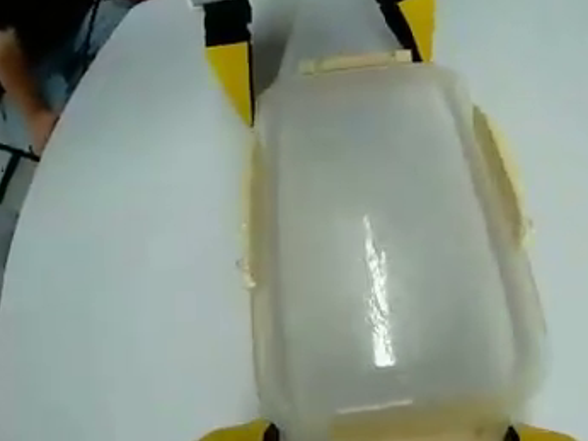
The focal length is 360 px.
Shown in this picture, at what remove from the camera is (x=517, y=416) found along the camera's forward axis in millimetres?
100

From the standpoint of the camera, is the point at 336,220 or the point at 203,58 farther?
the point at 203,58

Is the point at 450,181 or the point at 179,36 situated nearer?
the point at 450,181

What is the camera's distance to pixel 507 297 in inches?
4.73

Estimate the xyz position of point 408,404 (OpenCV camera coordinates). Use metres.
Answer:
(0.038, 0.066, 0.112)

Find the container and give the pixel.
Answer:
(386, 244)

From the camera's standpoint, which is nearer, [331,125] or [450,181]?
[450,181]

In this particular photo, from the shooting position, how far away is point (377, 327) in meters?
0.127

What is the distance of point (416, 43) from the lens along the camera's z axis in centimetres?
16.5

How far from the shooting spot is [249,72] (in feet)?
0.557

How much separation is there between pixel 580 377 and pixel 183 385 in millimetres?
164

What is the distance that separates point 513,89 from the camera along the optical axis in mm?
169

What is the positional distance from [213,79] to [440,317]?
19.4 centimetres

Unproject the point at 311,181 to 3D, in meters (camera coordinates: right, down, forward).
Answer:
(0.007, -0.017, 0.160)

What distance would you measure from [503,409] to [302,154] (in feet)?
0.459

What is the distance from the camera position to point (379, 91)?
177 mm

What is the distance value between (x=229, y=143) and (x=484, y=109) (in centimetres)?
13.6

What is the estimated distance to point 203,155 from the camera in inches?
7.36
